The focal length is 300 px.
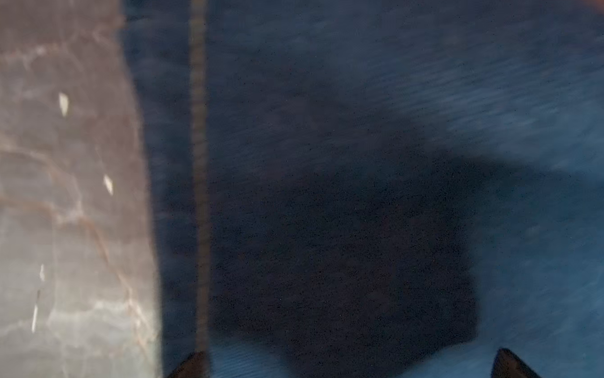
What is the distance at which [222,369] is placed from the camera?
0.130m

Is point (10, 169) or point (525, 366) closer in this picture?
point (525, 366)

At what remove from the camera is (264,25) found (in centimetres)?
11.0

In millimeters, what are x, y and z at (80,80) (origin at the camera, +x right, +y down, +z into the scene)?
(-75, -35, 120)

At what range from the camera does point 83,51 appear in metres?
0.118

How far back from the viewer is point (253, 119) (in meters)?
0.115

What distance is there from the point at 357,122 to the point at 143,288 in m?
0.102

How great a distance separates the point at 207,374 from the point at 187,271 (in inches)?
1.49

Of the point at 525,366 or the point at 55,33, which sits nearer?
the point at 525,366

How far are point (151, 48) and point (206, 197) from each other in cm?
5.1

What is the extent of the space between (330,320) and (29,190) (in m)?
0.120

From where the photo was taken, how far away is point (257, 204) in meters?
0.120

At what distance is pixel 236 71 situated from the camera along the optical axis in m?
0.114

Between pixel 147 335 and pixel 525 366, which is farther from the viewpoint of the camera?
pixel 147 335

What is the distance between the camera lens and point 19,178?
12.7 cm

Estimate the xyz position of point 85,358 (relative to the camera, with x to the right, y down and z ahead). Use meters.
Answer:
(-0.084, 0.063, 0.134)

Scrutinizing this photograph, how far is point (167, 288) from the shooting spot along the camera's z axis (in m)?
0.127
